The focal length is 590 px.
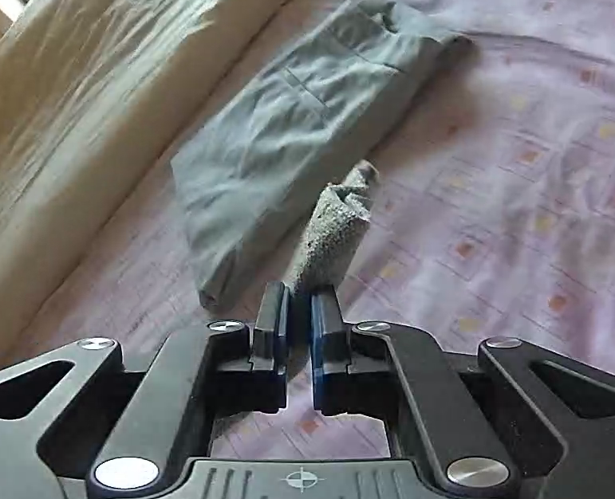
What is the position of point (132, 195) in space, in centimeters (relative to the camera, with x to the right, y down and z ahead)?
(-23.4, -6.9, 76.7)

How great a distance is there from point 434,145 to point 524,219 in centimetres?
12.0

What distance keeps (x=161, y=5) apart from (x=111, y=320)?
57.1 cm

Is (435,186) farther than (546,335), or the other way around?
(435,186)

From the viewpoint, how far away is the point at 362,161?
0.52 meters

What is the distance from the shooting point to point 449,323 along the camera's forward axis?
0.39 metres

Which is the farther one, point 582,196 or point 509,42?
point 509,42

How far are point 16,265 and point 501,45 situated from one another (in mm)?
679

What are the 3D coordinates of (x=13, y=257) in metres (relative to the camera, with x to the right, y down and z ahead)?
(-0.415, 0.022, 0.768)

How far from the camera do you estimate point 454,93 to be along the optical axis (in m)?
0.49

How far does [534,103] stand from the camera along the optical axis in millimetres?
429

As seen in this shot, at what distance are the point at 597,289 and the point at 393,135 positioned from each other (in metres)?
0.24

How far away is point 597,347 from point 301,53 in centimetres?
45.3

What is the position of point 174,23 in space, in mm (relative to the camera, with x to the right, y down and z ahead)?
(-204, -339, 833)

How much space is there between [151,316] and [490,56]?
0.42 metres

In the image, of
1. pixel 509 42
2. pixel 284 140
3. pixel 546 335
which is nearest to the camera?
pixel 546 335

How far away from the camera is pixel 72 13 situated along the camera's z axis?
1.06 meters

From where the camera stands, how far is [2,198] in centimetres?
93.9

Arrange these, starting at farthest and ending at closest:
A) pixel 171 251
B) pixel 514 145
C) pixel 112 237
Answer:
pixel 112 237 > pixel 171 251 > pixel 514 145

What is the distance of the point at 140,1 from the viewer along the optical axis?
0.98 metres

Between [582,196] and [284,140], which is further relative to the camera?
[284,140]

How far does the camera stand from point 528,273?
36.7 cm

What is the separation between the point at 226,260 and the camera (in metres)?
0.53
